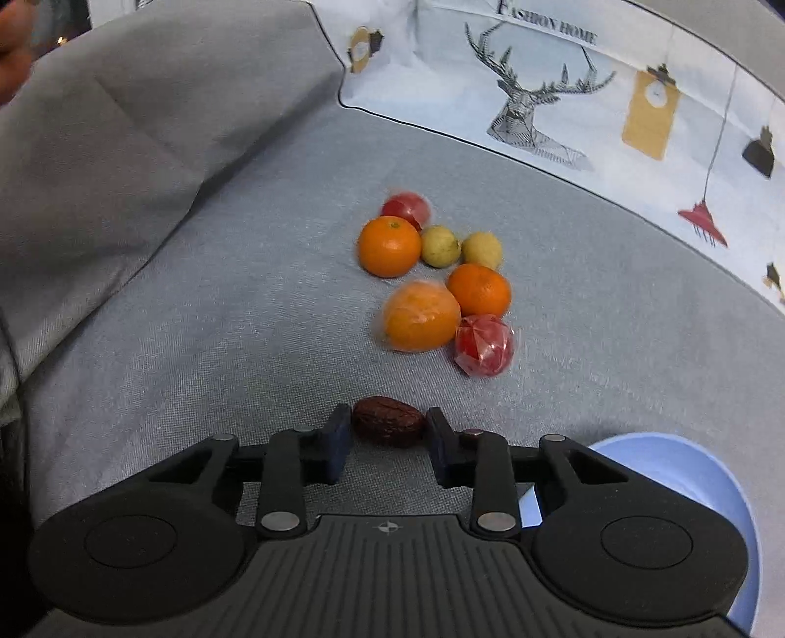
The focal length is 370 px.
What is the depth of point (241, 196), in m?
0.27
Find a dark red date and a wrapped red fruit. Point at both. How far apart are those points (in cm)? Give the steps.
Dark red date: at (389, 428), depth ~ 15.7 cm
Wrapped red fruit: at (485, 344), depth ~ 17.3 cm
Difference across the image ~ 5.8 cm
Depth difference = 17.3 - 15.7 = 1.6 cm
Distance = sqrt(difference across the image**2 + depth difference**2) = sqrt(5.8**2 + 1.6**2) = 6.0 cm
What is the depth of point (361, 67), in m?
0.34
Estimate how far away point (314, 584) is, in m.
0.04
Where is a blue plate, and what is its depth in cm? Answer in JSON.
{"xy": [687, 471], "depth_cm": 14.0}
